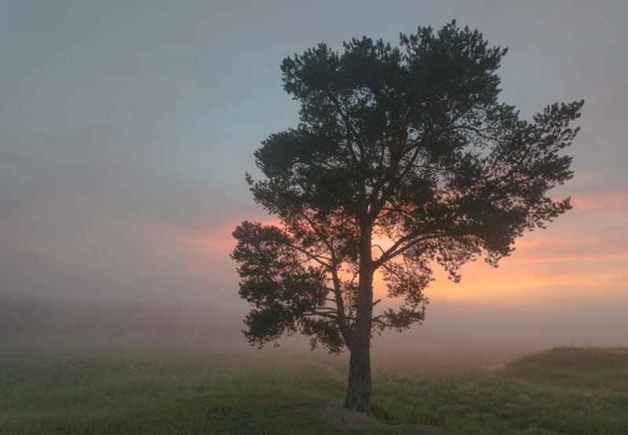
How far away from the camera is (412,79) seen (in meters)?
14.9

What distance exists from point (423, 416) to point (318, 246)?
34.5ft

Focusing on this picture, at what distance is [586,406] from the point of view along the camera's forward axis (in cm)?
1900

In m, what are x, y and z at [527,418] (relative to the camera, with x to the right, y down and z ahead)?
(10.24, 9.64, 18.28)

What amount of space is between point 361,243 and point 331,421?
7422mm

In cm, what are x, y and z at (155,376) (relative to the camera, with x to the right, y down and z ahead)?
(-1397, 1404, 3359)

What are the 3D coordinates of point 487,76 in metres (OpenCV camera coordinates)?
(6.92, -5.63, 15.20)

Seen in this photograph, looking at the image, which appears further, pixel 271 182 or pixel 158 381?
pixel 158 381

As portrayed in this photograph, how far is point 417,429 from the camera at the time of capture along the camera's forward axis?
13.7m

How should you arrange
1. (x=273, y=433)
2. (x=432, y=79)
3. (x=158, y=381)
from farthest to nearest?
1. (x=158, y=381)
2. (x=432, y=79)
3. (x=273, y=433)

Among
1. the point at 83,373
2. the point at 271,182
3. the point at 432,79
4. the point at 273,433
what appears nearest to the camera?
the point at 273,433

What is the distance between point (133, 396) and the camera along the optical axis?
2484cm

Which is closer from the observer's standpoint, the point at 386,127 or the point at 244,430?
the point at 244,430

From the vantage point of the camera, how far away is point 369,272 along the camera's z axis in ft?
58.5

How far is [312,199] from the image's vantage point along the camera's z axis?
52.1 feet

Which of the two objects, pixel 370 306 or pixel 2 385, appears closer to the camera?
pixel 370 306

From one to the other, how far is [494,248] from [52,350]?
8263 centimetres

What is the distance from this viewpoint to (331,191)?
15344mm

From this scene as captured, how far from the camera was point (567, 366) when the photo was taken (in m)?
32.6

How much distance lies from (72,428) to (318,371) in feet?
86.7

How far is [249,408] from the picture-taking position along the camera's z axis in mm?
17281

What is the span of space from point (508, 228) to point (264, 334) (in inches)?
472

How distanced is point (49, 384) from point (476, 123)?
3592 centimetres
